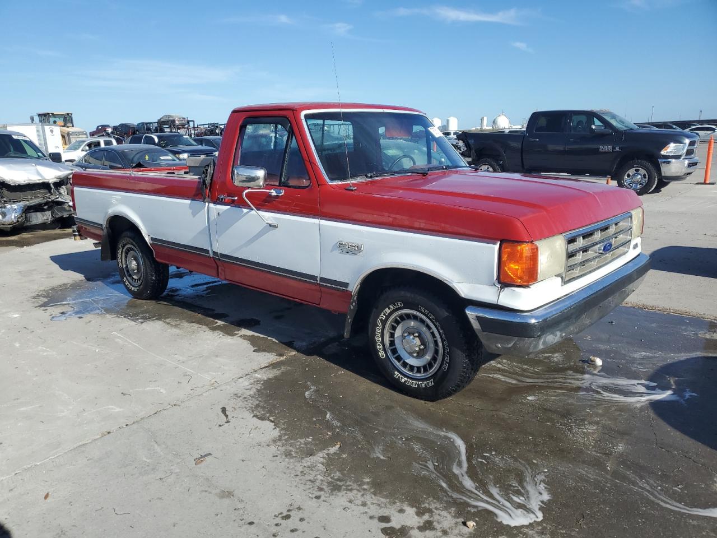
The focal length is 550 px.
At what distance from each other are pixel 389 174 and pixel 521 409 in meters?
2.06

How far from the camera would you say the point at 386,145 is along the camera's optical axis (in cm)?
474

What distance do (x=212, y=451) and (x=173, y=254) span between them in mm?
2856

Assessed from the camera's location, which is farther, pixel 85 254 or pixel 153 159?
pixel 153 159

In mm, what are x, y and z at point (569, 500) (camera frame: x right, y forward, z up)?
(1094, 2871, -1196)

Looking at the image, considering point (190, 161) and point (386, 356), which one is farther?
point (190, 161)

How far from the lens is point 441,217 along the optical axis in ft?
11.4

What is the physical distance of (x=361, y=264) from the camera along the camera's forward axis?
13.0 ft

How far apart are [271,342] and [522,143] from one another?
11724mm

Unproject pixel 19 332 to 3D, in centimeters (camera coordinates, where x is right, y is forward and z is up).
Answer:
(-337, 552, -63)

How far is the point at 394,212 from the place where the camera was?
12.2ft

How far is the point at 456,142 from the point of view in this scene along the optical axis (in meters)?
17.9

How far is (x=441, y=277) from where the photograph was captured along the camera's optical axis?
350cm

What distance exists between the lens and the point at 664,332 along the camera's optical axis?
199 inches

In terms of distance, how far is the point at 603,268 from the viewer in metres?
3.95

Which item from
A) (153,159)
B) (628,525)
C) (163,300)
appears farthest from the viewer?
(153,159)

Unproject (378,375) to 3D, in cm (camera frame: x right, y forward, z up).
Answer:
(16, 440, -85)

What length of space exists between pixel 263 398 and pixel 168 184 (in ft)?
8.77

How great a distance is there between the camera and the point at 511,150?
15.1 m

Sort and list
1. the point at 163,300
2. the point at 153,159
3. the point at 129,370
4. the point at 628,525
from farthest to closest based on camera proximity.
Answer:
the point at 153,159 → the point at 163,300 → the point at 129,370 → the point at 628,525

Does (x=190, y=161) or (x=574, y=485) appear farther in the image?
(x=190, y=161)

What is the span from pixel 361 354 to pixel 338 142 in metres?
1.81

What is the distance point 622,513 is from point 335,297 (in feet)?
7.64
